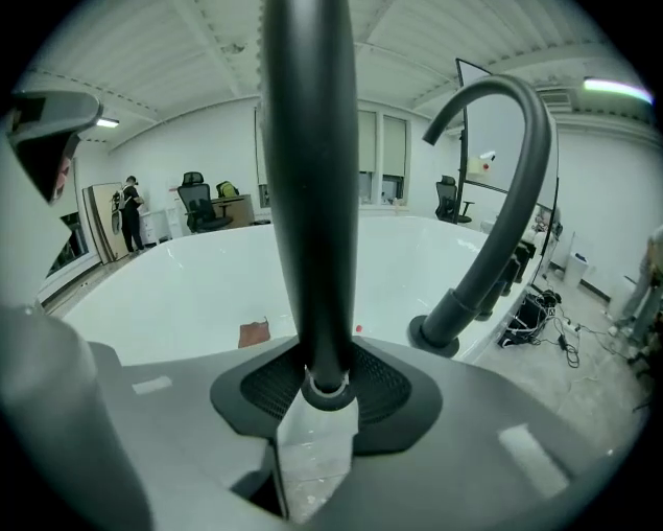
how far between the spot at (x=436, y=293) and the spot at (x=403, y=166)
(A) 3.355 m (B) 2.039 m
A
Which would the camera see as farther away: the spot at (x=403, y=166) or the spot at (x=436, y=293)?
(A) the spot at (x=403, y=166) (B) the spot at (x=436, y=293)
A
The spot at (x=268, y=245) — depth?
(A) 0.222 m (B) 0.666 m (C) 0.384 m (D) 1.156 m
B
